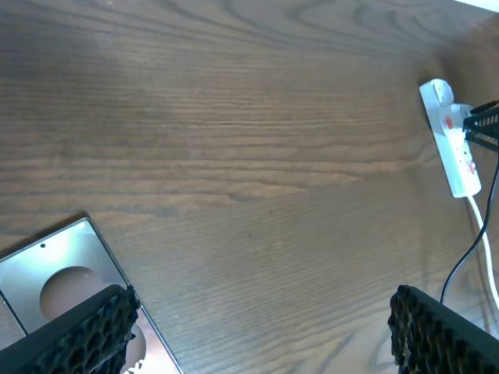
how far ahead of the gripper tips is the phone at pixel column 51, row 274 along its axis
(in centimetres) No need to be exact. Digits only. 14
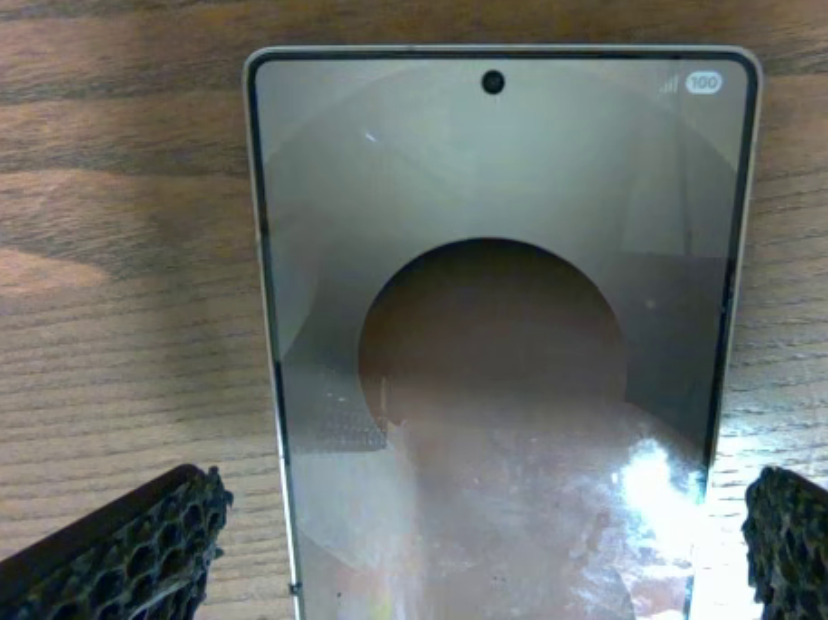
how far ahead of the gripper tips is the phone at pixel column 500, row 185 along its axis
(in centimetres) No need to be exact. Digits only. 3
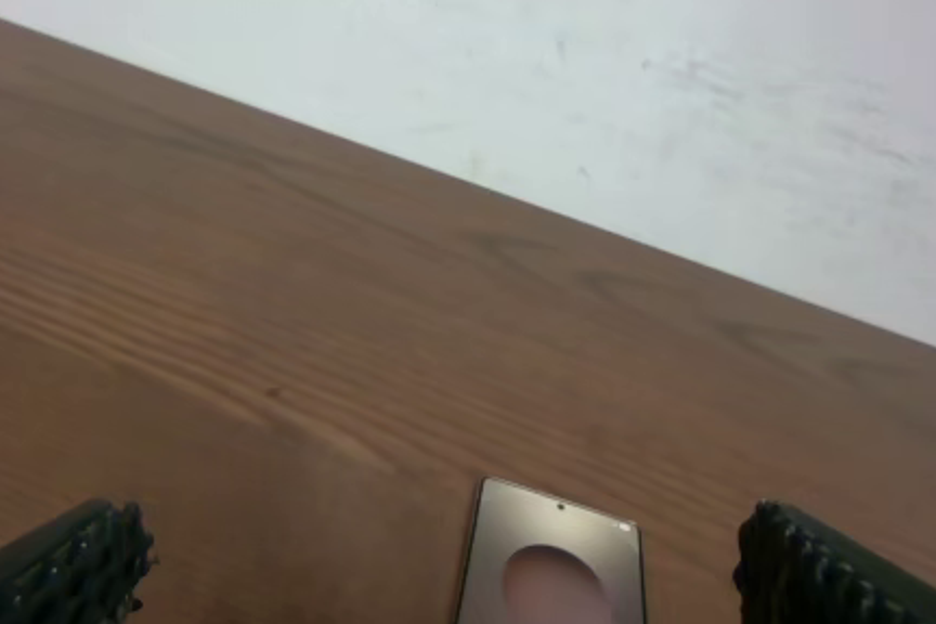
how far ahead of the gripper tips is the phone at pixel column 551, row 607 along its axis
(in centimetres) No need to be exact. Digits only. 13
